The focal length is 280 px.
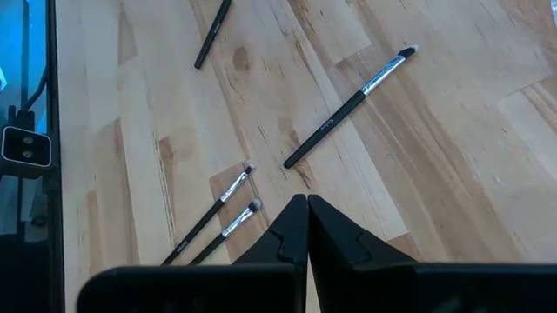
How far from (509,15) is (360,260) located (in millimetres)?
236

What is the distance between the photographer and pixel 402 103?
209 millimetres

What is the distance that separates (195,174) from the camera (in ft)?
0.840

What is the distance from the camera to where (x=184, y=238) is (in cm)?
24.0

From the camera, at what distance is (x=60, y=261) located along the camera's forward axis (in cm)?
28.5

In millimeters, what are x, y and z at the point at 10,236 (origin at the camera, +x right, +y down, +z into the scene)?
(-313, 91, 321)

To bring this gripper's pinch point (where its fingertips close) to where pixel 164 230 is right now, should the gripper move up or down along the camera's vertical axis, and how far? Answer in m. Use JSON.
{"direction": "down", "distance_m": 0.047}

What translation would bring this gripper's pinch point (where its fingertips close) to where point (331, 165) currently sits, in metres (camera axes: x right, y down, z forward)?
(0.026, -0.012, 0.106)

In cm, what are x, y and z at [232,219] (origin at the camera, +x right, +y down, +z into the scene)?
(-4.1, 5.1, 23.1)

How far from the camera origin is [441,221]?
179 millimetres

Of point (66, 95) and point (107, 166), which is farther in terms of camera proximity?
point (66, 95)

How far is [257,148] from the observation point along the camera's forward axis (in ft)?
0.792

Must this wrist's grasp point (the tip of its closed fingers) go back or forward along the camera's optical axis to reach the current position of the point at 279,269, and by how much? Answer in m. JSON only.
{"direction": "back", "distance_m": 0.074}

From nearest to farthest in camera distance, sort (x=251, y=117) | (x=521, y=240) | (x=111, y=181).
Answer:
(x=521, y=240) < (x=251, y=117) < (x=111, y=181)

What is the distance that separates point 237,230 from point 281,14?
0.678ft

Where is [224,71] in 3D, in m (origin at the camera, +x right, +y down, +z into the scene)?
(-0.059, -0.085, 0.278)

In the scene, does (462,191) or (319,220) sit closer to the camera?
(319,220)

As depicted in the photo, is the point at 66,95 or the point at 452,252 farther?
the point at 66,95

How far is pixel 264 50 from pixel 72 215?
0.263 meters

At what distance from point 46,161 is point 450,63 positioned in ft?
1.337

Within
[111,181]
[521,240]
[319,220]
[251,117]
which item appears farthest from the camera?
[111,181]

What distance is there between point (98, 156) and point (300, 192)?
0.236 meters

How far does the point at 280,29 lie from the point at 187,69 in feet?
0.349

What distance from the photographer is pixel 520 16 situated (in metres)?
0.197

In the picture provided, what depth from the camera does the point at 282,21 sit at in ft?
0.887

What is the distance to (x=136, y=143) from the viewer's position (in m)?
0.293

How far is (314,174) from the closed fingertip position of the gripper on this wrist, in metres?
0.109
